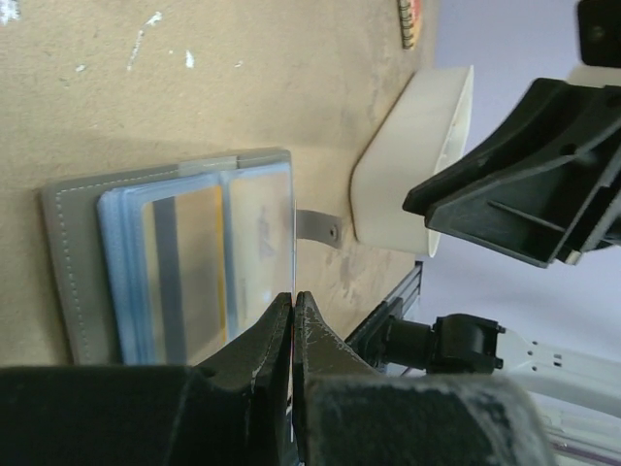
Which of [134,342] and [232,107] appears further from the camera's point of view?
[232,107]

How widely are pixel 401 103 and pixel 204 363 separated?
45.4 centimetres

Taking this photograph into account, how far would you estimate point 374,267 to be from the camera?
0.49m

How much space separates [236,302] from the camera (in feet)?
0.68

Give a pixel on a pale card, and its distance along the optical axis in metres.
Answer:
(257, 238), 0.217 metres

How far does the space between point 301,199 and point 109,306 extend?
0.560ft

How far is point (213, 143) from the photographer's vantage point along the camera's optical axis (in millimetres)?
189

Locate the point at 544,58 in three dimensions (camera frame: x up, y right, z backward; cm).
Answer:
(30.9, 39.9, -64.9)

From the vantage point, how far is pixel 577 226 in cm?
21.8

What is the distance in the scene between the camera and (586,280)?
26.90 inches

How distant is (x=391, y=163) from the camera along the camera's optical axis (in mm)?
358

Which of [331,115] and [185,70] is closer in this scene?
[185,70]

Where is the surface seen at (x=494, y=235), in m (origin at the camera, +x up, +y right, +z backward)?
(0.001, 0.101, -0.213)

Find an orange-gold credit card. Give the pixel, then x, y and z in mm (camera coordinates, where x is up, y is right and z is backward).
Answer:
(189,267), at (-13, -54, -161)

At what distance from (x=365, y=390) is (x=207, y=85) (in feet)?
0.59

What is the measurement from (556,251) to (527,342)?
1.004ft

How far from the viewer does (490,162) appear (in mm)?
221

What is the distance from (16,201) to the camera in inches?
4.44

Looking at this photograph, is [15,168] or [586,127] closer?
[15,168]
